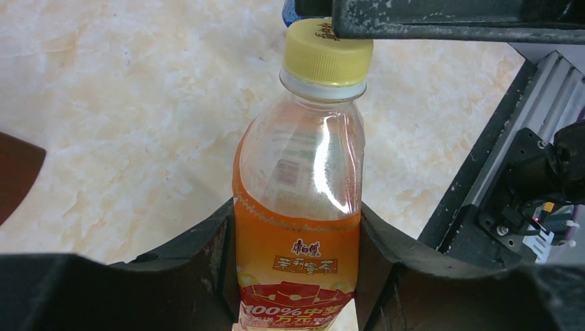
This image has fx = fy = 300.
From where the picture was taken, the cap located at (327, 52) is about 8.9 cm away.
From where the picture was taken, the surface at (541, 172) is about 37.4 cm away.
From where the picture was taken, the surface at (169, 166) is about 32.1 cm away.
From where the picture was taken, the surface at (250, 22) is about 40.2 cm away.
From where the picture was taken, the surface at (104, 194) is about 29.7 cm away.
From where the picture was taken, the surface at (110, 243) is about 28.6 cm away.
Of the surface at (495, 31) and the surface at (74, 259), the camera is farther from the surface at (495, 31).
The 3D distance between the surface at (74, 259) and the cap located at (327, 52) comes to 8.0 cm.
